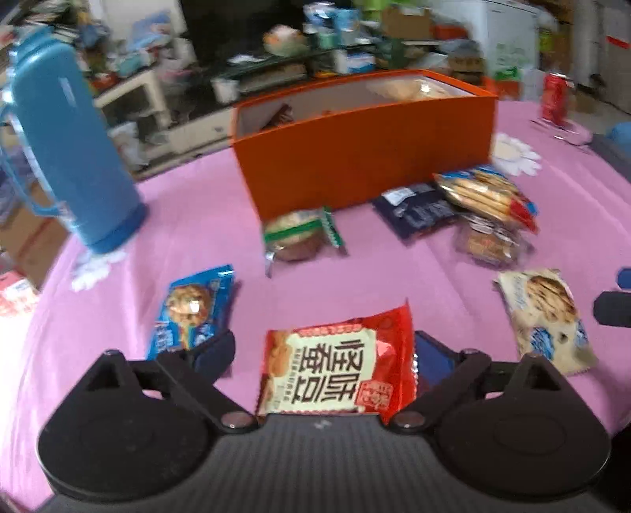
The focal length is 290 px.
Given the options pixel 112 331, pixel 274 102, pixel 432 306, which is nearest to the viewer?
pixel 432 306

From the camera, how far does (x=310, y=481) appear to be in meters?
0.04

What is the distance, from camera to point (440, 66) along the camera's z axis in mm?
1326

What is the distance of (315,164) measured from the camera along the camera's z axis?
26.0 centimetres

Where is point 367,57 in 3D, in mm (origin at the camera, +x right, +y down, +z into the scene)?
(233, -1109, 1294)

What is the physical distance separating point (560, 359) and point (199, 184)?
1.605 ft

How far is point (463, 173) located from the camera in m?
0.28

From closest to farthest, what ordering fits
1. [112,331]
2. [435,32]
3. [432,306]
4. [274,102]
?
1. [432,306]
2. [112,331]
3. [274,102]
4. [435,32]

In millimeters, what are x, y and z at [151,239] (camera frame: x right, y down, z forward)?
(-229, -30, 339)

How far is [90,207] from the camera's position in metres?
0.30

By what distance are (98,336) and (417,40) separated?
1.94 metres

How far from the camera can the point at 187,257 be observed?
0.30 meters

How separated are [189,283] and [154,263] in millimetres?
104

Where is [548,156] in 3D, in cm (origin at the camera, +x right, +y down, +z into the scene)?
(34.6, -16.3, 33.3)

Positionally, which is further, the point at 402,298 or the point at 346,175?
the point at 346,175

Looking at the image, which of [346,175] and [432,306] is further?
[346,175]

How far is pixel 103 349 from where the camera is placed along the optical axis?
0.22m

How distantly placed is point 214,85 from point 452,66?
140.1 cm

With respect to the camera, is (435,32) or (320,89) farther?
(435,32)

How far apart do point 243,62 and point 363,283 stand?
1662 mm

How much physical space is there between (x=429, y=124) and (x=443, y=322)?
18.9 cm

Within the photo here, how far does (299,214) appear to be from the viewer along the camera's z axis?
0.28 meters

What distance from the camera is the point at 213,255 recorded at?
0.955ft
